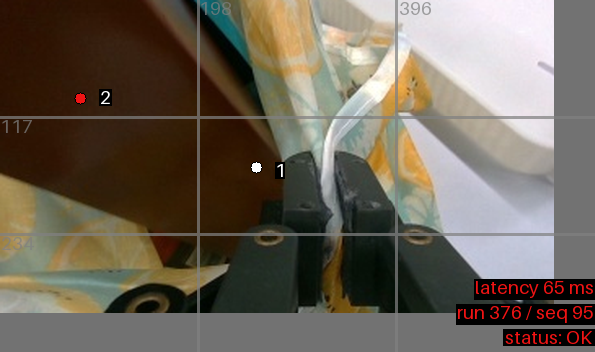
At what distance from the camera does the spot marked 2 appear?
roughly 7.5 centimeters
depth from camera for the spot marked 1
roughly 10.0 centimeters
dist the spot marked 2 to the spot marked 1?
roughly 4.5 centimeters
